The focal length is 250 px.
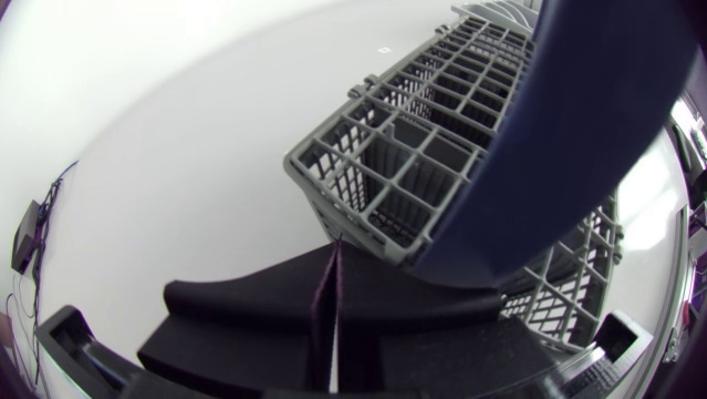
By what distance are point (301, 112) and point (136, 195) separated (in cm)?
25.5

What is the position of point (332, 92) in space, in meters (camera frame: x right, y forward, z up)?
(-0.026, 0.297, 0.135)

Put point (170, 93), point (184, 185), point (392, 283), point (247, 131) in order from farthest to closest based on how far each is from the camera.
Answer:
point (170, 93), point (247, 131), point (184, 185), point (392, 283)

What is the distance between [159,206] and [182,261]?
0.085m

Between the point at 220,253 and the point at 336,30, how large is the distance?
0.423 m

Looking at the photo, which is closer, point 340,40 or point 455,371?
point 455,371

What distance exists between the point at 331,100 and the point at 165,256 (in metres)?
0.264

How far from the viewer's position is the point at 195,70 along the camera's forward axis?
0.385 metres

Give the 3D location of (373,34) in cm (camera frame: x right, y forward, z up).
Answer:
(3.8, 37.4, 28.9)

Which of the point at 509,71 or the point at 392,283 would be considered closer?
the point at 392,283

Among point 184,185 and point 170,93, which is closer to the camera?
point 184,185

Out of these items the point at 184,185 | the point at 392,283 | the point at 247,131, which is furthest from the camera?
the point at 247,131

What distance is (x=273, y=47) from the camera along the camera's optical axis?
38.3 cm

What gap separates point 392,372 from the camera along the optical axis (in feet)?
0.108

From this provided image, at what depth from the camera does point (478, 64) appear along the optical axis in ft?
0.412

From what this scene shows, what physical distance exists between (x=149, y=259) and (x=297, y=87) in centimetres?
28.6

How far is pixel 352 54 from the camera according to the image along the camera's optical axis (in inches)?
13.46

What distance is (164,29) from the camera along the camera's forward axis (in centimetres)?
29.9

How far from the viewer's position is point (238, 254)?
0.203 m

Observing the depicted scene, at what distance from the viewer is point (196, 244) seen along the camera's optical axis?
0.687ft

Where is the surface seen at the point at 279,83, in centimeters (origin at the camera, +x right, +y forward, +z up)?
(-10.5, 31.9, 16.4)

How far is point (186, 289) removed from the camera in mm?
38

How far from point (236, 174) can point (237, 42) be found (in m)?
0.377
